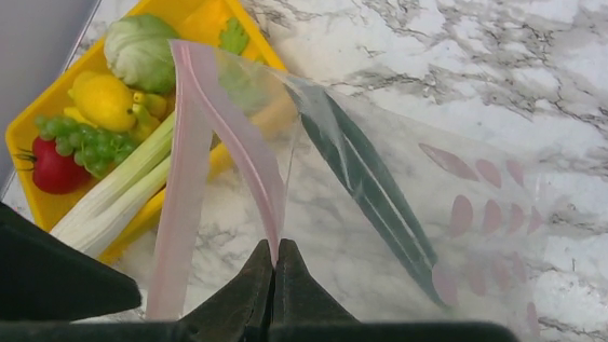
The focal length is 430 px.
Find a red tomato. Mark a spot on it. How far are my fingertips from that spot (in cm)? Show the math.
Where the fingertips would meet: at (279, 248), depth ≈ 14.9 cm
Red tomato: at (57, 174), depth ≈ 53.4 cm
Ahead = object depth - fingertip depth = 53.4 - 14.9 = 38.5 cm
Right of the fingertips ≈ -29.7 cm
Down from the fingertips ≈ -4.2 cm
Straight-line distance = √(ahead² + right² + down²) = √(38.5² + (-29.7)² + (-4.2)²) = 48.8 cm
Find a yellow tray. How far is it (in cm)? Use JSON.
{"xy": [193, 0], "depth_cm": 55.6}
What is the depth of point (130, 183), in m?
0.469
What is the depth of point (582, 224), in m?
0.380
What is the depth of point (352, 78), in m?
0.482
